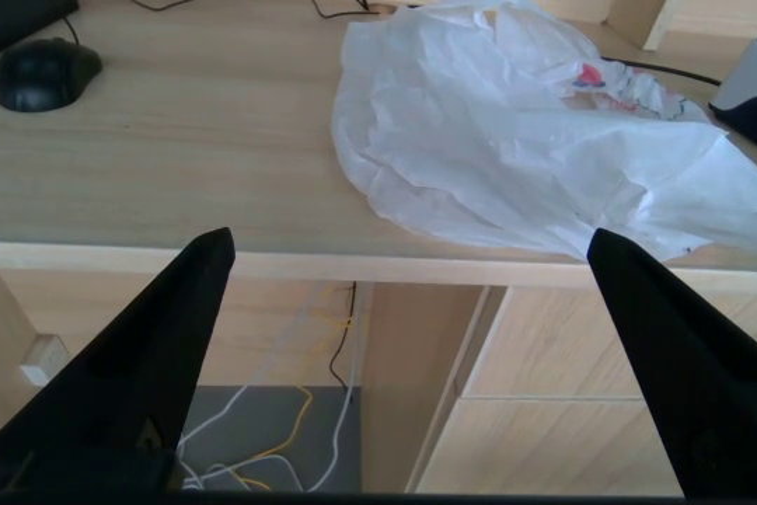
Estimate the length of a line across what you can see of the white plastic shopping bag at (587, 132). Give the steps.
Real size ~ 25.1 cm
Endpoints: (335, 103), (738, 150)
Size in the image = sqrt((738 - 335)**2 + (150 - 103)**2) = 406 px
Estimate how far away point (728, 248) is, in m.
0.303
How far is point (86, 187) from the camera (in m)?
0.293
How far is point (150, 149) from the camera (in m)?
0.327
